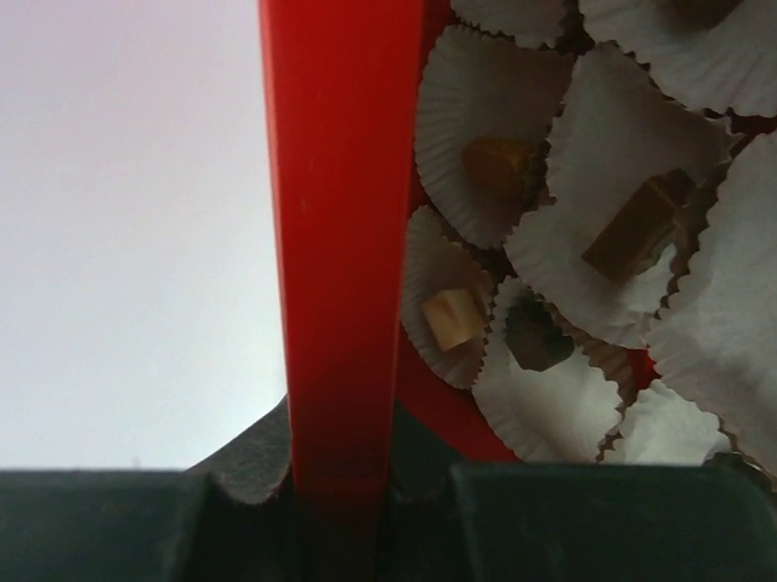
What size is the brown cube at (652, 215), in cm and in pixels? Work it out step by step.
Actual span ≈ 4.2 cm
Endpoints: (603, 275), (686, 175)
Span in the image = √((686 − 603)² + (275 − 175)²) = 130 px
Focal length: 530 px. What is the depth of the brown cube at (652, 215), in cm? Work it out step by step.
Depth = focal length × actual span ÷ span in the image = 530 × 4.2 ÷ 130 = 17.1 cm
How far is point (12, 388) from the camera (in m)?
0.410
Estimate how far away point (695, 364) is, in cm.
17.3
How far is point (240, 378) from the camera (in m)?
0.530
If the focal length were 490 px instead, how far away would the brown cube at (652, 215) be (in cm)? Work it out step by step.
Depth = focal length × actual span ÷ span in the image = 490 × 4.2 ÷ 130 = 15.8 cm
